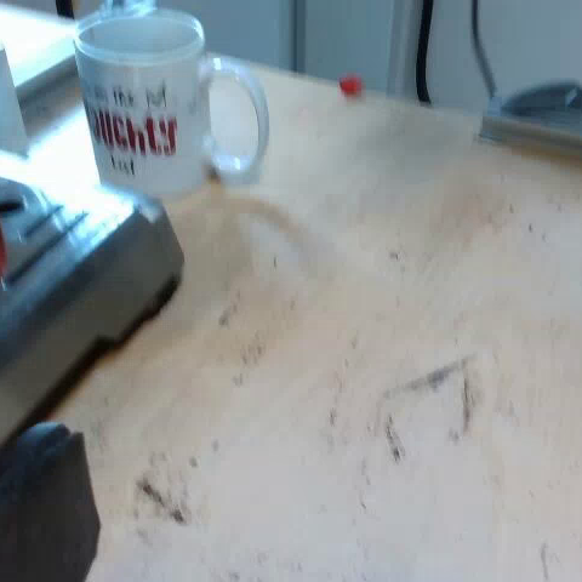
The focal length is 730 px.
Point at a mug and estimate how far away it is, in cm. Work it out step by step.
Pixel: (146, 103)
Opposite edges: (87, 114), (255, 80)
Size in the image = √((255 - 87)² + (114 - 80)²) = 171 px
True size ≈ 10.9 cm
Depth = focal length · true size / size in the image = 730 · 10.9 / 171 = 46.5 cm
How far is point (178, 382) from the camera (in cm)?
37.2
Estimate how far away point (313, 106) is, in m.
0.626
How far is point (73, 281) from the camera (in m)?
0.343
